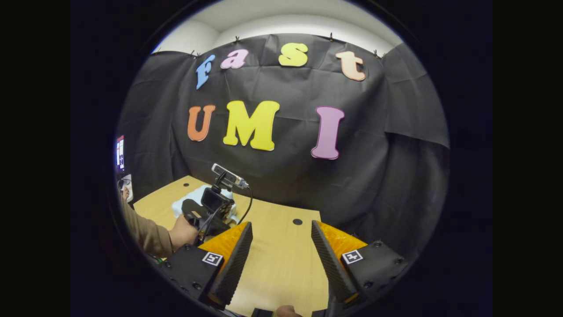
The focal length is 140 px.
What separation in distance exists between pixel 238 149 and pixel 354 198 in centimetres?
83.4

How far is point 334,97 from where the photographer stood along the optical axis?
67.7cm

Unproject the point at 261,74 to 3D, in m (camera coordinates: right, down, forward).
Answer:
(-0.111, -0.693, 0.713)

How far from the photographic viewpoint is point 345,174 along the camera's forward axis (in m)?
0.814

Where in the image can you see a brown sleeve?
(145, 231)

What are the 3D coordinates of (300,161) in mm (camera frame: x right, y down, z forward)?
(125, -65, 813)

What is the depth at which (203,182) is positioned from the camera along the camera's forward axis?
1050 mm

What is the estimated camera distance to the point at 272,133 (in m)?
0.804

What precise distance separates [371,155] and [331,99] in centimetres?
45.2

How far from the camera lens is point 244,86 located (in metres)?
0.757

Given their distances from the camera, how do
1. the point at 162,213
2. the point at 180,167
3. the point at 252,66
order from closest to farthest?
the point at 162,213, the point at 252,66, the point at 180,167

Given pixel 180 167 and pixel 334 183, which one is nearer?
pixel 334 183

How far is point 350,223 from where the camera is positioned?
0.918 meters

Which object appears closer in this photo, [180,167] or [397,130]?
[397,130]

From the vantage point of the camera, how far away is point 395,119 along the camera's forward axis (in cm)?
64.9

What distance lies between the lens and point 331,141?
2.445ft

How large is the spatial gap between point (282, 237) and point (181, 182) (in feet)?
2.963

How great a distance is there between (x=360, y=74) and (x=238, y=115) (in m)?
0.849

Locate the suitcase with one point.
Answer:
(190,202)
